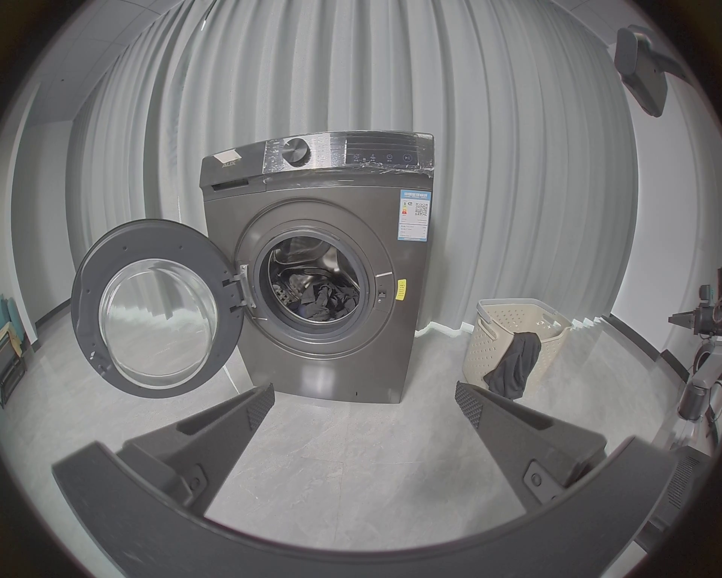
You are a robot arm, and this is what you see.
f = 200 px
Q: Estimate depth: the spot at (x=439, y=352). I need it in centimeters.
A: approximately 94.2cm
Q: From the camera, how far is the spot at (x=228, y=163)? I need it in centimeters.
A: approximately 37.3cm
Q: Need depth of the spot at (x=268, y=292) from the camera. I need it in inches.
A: approximately 22.4in
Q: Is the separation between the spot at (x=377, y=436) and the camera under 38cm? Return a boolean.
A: false
